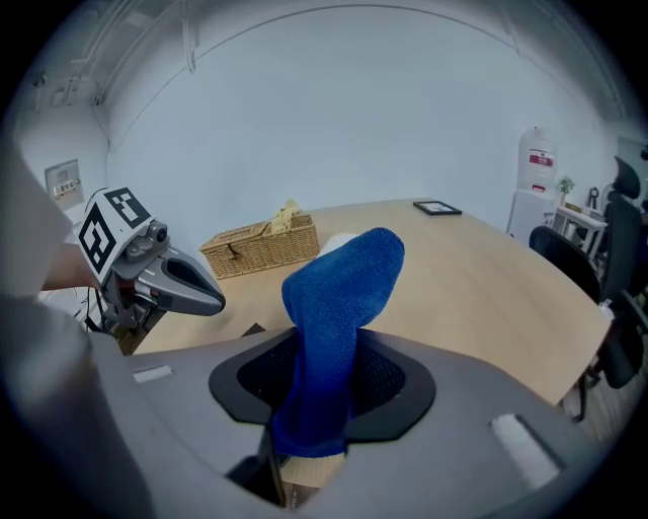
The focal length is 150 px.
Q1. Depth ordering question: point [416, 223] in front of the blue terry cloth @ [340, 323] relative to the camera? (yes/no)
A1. No.

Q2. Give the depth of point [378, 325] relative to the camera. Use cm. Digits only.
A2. 19.4

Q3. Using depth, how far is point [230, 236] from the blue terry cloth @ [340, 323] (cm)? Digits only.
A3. 38.4

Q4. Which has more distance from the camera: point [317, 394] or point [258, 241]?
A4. point [258, 241]

